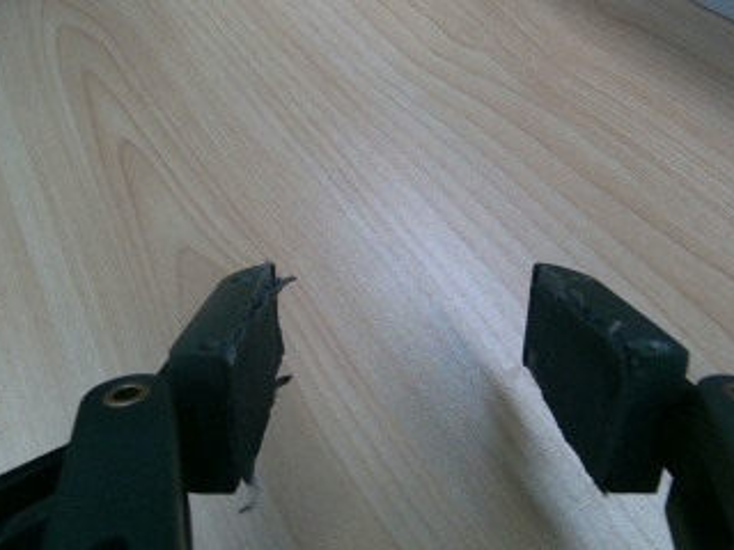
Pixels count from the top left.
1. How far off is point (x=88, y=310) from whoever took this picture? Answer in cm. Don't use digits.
Sixteen centimetres
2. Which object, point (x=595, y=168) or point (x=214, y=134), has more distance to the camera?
Point (x=214, y=134)
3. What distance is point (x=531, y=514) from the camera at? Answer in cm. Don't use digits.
Twelve centimetres
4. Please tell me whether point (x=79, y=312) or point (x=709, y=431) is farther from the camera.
Point (x=79, y=312)
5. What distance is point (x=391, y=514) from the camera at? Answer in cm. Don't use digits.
Twelve centimetres
